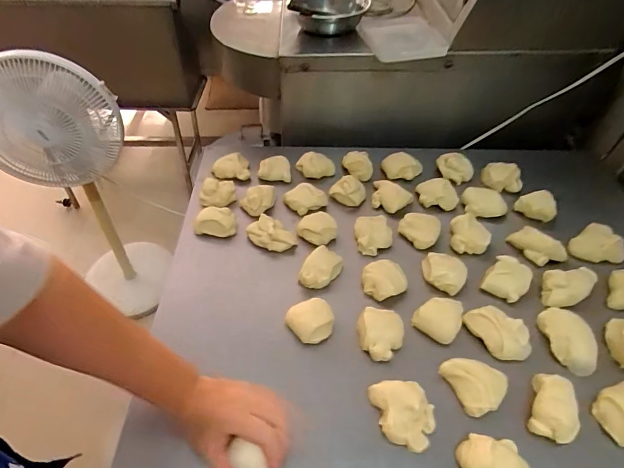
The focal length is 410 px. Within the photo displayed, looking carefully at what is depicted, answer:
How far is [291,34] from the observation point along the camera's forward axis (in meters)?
0.87

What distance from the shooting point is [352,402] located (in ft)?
1.68

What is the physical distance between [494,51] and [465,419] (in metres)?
0.64

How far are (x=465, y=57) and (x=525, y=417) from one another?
0.61 meters

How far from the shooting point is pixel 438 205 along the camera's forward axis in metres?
0.74

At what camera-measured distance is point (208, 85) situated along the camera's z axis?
2413 mm

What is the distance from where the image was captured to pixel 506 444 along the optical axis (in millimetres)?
467

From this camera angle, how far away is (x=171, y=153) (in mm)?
2057

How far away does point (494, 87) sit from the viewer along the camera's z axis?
0.86 meters

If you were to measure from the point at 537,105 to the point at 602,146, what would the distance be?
0.18 meters

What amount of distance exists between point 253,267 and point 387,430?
0.985 feet

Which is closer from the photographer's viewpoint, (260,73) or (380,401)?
(380,401)

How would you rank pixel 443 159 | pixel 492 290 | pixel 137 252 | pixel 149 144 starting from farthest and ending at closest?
pixel 149 144 > pixel 137 252 > pixel 443 159 > pixel 492 290

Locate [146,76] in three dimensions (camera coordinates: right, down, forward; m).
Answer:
(-0.588, -0.558, 1.406)

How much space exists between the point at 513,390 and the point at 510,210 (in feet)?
1.08

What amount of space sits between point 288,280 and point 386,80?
17.71 inches

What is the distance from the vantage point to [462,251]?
0.67 m

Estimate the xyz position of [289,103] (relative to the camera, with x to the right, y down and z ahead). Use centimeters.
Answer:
(-5.4, -29.6, 93.3)

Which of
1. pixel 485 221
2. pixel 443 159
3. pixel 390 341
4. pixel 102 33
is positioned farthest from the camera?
pixel 102 33

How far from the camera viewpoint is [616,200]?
2.611ft

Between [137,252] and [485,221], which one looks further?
[137,252]

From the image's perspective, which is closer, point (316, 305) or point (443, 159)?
point (316, 305)

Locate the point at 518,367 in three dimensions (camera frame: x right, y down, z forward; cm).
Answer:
(26.1, 17.1, 55.5)
